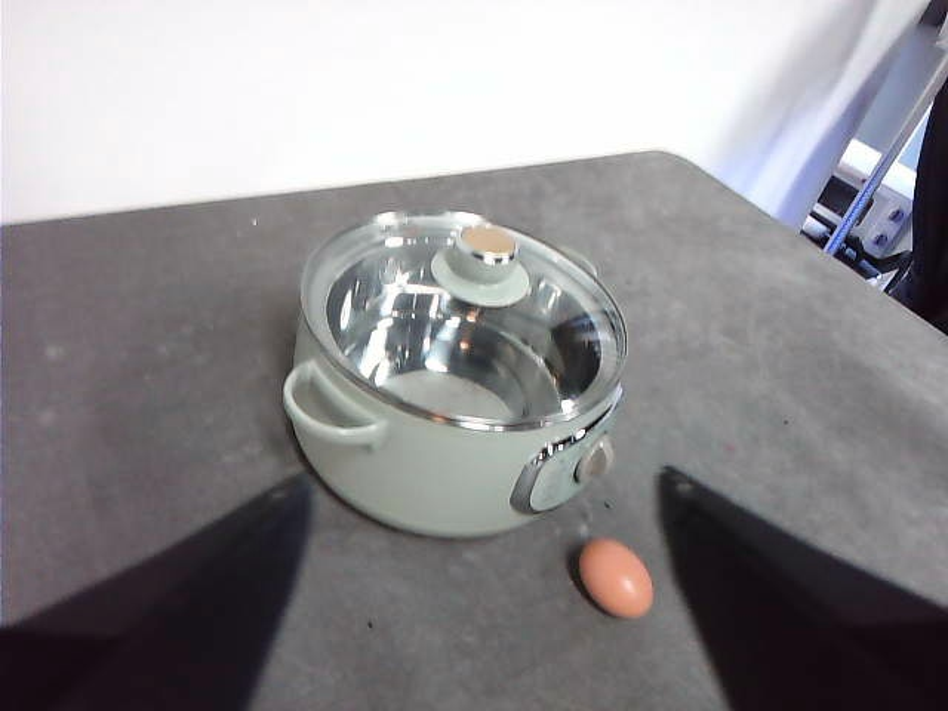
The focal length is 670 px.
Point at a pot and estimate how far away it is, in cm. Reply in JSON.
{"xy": [452, 391], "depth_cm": 59.7}
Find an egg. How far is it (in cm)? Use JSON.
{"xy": [616, 581], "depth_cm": 46.1}
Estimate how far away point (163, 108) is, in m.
0.66
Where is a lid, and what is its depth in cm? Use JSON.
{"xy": [511, 348], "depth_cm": 58.6}
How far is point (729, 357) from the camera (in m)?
0.74
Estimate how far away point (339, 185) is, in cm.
83.1
